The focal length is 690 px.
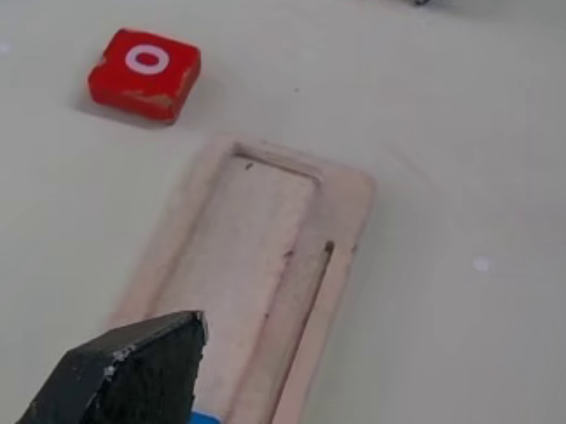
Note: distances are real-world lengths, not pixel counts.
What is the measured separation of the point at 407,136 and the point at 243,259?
8.1cm

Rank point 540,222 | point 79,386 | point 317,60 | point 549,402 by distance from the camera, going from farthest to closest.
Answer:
point 317,60
point 540,222
point 549,402
point 79,386

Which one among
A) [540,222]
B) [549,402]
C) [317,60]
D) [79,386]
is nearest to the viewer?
[79,386]

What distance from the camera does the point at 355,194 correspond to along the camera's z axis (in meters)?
0.236

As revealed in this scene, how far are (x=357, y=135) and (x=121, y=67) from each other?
8.5 centimetres

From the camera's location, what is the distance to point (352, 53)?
279 mm

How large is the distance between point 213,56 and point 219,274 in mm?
96

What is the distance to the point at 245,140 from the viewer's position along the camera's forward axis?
0.246 meters

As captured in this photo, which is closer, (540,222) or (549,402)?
(549,402)

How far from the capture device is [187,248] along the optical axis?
0.220 meters

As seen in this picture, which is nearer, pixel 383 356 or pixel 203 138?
pixel 383 356

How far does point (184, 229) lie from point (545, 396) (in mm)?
124

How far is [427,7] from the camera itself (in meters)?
0.299

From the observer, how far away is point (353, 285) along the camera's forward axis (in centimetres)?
21.8

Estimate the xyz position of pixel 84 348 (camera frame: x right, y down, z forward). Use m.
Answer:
(-0.023, 0.016, 0.082)

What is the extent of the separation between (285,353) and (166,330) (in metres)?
0.112

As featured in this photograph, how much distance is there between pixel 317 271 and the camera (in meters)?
0.217

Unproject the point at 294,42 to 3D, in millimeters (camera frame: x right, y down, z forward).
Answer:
(5, -66, 280)

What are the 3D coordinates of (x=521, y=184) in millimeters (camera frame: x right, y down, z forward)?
(87, -11, 248)

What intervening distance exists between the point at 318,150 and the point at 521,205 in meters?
0.075

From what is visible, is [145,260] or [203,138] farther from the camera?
[203,138]

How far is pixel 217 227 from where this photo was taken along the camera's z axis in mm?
225

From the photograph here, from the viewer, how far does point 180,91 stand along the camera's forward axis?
0.824 ft
